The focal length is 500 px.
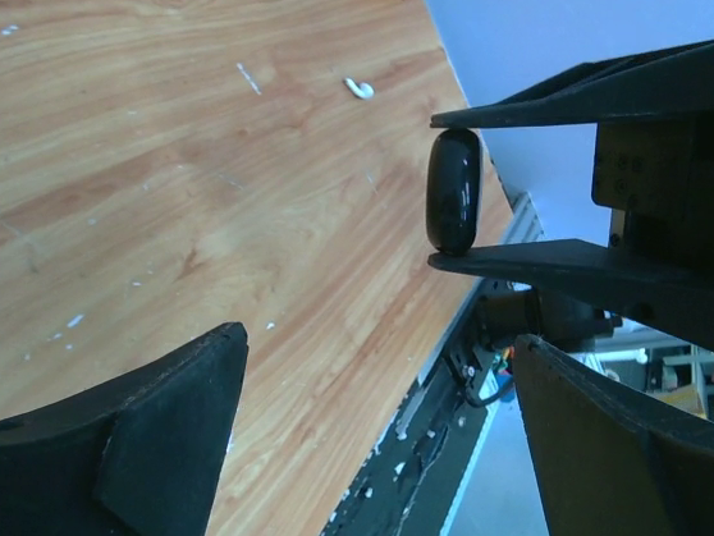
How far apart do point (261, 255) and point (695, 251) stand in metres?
0.263

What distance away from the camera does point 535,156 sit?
77.4 cm

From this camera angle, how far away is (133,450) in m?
0.084

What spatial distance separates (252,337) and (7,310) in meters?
0.140

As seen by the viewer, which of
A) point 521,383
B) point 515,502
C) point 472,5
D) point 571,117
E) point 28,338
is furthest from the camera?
point 472,5

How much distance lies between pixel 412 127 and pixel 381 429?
1.077ft

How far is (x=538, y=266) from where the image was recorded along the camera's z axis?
0.183m

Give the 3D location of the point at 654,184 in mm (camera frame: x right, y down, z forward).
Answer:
(114, -32, 186)

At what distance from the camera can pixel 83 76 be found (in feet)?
0.935

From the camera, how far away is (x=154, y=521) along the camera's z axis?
3.61 inches

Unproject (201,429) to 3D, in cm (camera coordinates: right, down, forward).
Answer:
(-3.5, 3.7, 11.4)

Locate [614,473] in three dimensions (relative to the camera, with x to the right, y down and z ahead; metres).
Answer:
(0.042, 0.034, 0.079)

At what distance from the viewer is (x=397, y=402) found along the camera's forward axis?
43.8cm

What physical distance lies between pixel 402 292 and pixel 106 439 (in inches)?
16.20

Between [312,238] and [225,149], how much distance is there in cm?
9.5

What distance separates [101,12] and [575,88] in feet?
0.913

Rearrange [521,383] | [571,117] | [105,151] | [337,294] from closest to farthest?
[521,383] → [571,117] → [105,151] → [337,294]

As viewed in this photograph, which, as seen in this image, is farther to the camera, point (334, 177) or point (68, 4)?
point (334, 177)

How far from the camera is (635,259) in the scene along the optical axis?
18.7cm

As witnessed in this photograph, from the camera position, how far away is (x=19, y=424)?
0.247 ft

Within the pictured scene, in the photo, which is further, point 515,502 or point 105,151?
point 515,502

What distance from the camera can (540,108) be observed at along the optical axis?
0.167 metres

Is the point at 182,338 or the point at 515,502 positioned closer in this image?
the point at 182,338
